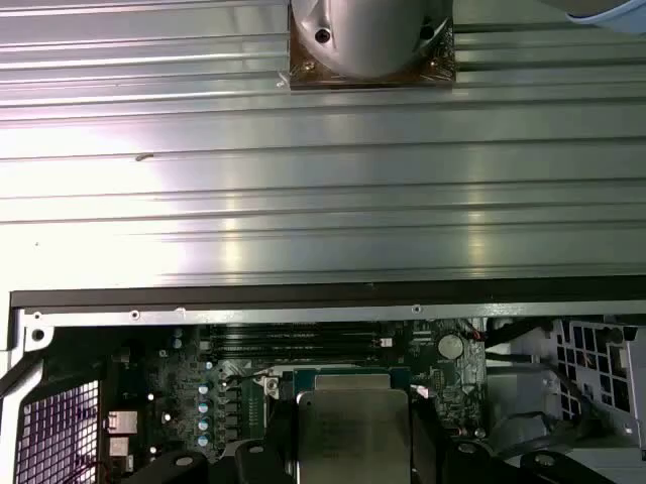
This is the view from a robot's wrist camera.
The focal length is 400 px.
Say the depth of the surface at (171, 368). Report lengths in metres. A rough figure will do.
0.34 m.
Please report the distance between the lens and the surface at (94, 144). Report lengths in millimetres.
It's 396 mm away.
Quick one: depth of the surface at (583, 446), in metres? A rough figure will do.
Maybe 0.25 m.
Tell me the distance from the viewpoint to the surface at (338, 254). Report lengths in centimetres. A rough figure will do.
Close to 38 cm.
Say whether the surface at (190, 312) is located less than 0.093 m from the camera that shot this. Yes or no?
no
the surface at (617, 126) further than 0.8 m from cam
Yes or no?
no
